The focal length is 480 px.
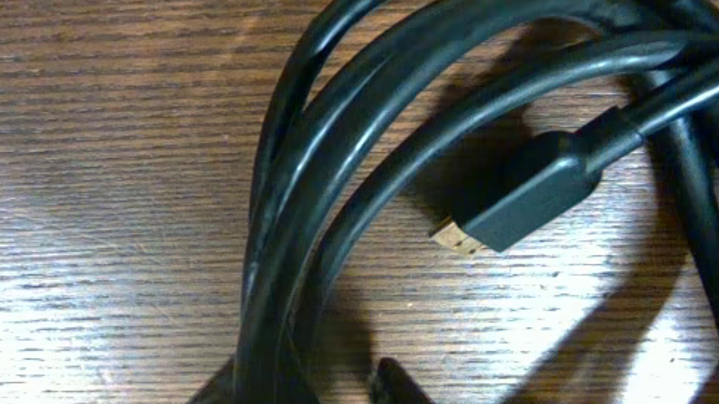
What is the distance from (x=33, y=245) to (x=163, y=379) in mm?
38

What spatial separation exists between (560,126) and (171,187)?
0.239ft

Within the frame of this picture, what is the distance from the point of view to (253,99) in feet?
0.28

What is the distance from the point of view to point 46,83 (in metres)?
0.08

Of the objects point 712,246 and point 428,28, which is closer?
point 428,28

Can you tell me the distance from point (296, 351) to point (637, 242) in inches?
2.71

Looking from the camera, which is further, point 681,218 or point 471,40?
point 681,218

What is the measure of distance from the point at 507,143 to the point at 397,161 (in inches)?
1.00

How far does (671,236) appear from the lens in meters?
0.10

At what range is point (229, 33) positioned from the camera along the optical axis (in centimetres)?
8.3

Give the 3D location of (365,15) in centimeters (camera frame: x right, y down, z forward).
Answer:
(0.1, -3.1, 8.1)

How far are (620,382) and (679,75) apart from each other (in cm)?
6.4

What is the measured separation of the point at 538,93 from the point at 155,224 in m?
0.07

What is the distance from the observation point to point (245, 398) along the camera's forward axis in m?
0.07

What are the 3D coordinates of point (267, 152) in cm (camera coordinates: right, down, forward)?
(-1.5, -0.8, 8.0)

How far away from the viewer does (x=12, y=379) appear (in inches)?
3.81

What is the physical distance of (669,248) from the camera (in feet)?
0.32

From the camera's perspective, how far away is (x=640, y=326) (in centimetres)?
10.1

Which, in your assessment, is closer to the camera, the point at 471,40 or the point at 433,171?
the point at 471,40

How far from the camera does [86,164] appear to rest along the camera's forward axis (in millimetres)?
87

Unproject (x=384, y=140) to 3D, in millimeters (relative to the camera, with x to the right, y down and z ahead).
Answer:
(4, -11, 89)
